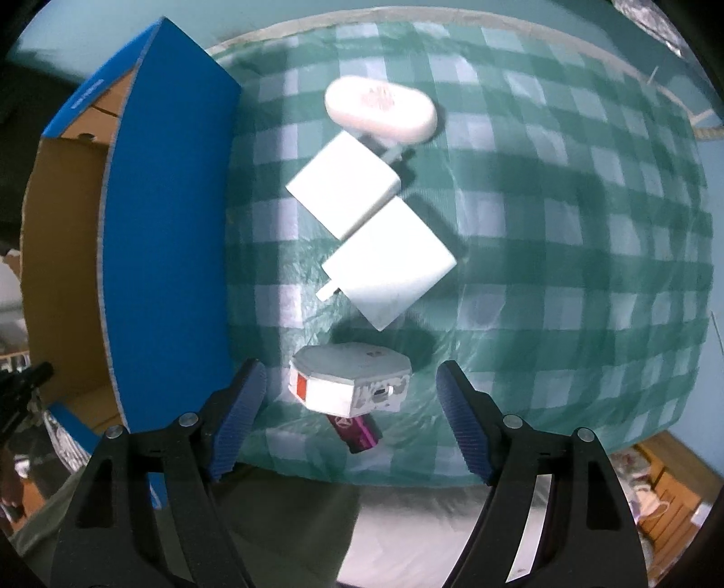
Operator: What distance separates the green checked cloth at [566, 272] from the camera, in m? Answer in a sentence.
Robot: The distance from the camera to the green checked cloth at [566, 272] is 0.152 m.
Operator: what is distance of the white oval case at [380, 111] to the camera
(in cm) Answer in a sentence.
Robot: Along the camera's viewing axis, the white oval case at [380, 111] is 14.2 cm out.
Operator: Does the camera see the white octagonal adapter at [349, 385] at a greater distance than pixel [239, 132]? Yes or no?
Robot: No
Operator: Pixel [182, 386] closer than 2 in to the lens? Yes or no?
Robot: No
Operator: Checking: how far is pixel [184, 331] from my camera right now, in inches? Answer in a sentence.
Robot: The estimated depth of pixel [184, 331] from the camera is 5.9 in.
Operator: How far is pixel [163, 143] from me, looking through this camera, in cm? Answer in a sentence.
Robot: Along the camera's viewing axis, pixel [163, 143] is 11.7 cm out.
